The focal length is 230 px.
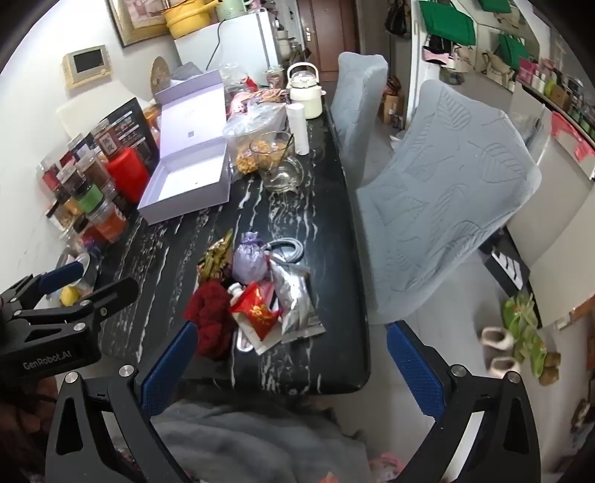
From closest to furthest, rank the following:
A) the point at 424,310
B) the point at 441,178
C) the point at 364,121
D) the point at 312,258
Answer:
the point at 312,258, the point at 441,178, the point at 364,121, the point at 424,310

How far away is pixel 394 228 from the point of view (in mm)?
573

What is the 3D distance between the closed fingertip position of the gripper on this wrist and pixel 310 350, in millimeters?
188

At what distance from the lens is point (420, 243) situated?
46.6 cm

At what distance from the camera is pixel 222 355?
30.0 centimetres

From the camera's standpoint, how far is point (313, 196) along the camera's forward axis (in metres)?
0.451

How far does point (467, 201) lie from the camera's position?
33.6 centimetres

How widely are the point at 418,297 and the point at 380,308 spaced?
0.345 ft

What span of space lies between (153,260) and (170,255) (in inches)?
1.82

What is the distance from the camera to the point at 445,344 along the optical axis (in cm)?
85.4

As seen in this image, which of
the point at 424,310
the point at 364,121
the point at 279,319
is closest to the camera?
the point at 279,319

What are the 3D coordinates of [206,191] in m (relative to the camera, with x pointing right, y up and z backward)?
(-0.182, 0.132, -0.446)

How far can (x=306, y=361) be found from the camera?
0.283 metres

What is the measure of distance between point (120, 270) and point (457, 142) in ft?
2.677

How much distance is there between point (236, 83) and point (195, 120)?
40.7cm

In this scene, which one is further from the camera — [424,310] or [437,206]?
[424,310]

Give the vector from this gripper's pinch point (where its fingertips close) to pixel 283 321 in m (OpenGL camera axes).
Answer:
(-0.013, -0.048, -0.149)

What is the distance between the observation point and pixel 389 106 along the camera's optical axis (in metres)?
1.807

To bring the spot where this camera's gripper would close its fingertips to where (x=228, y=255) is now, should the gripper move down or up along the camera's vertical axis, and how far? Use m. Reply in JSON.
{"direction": "up", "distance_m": 0.035}

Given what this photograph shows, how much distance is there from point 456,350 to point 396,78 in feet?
8.268

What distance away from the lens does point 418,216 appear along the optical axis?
48.1 centimetres

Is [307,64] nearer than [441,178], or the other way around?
[441,178]

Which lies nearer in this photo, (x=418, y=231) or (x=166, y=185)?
(x=418, y=231)

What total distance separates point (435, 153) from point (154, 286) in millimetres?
681

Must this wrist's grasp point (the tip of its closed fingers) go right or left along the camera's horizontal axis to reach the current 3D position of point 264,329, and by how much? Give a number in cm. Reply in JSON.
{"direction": "left", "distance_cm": 3.7}

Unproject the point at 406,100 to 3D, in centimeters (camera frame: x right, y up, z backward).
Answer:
(105.8, 143.0, -159.0)

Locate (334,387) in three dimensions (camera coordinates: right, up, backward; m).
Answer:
(0.054, -0.175, -0.260)
